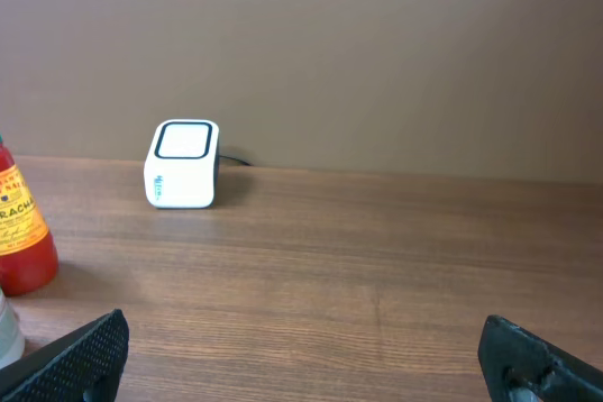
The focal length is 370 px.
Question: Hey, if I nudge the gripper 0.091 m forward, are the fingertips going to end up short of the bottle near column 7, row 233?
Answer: yes

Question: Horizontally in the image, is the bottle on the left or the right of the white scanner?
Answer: left

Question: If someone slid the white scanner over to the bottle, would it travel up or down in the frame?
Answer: down

